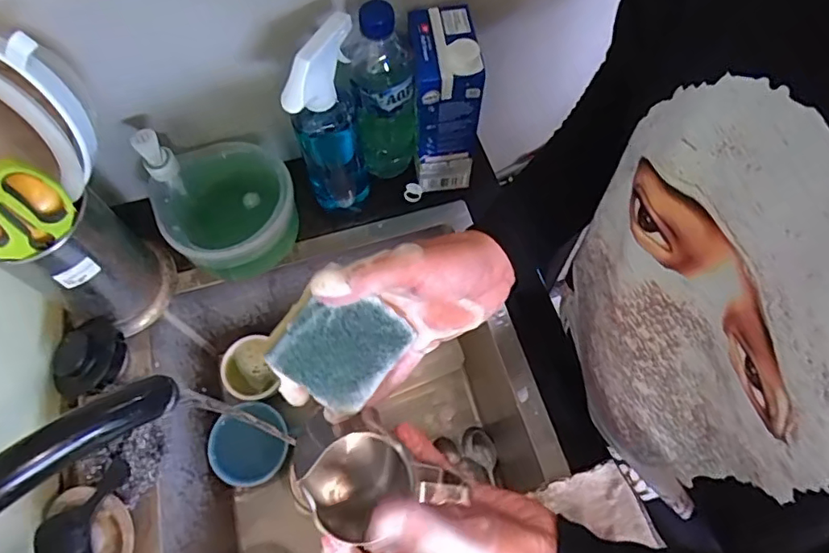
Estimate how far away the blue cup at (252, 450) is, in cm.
68.9
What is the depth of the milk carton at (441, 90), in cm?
58.8
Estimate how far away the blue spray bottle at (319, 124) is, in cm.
55.0
